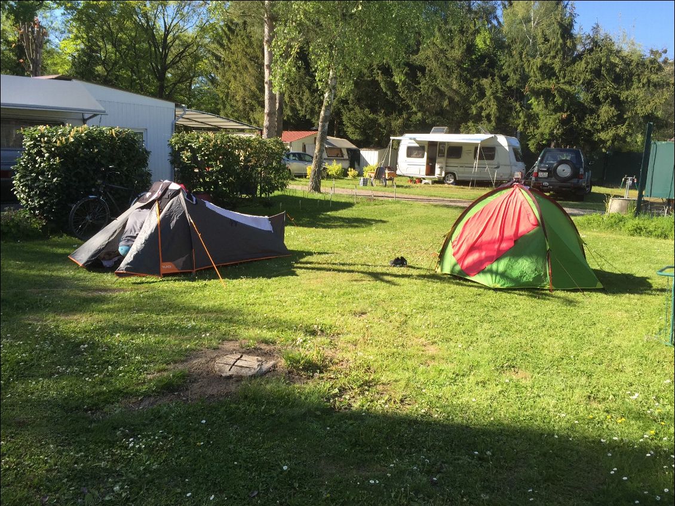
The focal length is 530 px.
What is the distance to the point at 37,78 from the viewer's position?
11438 mm

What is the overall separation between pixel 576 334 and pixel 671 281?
11.3 feet

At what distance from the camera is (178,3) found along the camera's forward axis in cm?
2872

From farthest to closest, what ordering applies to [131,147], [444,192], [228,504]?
[444,192] > [131,147] > [228,504]

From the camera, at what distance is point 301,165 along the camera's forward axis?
93.0 feet

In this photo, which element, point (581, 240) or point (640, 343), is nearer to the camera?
point (640, 343)

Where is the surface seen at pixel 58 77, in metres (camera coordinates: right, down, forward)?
(-6.63, -4.18, 12.64)

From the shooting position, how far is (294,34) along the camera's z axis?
12422 millimetres

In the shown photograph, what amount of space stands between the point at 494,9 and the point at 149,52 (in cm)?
2078

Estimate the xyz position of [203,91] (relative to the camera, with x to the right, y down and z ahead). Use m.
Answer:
(-9.73, -11.75, 38.72)

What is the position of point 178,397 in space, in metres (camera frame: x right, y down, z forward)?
(-1.19, 1.08, 3.98)

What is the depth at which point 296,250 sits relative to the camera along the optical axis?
367 inches

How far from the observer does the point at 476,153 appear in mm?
24922

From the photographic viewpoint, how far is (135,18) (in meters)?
31.2

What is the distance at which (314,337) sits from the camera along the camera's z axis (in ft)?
17.2

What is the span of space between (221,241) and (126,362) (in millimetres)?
3528

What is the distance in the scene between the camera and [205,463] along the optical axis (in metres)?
3.17

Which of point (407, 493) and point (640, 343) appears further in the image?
point (640, 343)

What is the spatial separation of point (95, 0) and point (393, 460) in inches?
1293

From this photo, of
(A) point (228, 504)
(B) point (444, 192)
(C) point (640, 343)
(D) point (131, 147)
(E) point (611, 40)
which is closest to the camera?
(A) point (228, 504)

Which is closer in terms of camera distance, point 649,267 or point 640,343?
point 640,343

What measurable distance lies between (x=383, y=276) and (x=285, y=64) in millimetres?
9376

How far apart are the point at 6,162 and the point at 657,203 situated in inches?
747
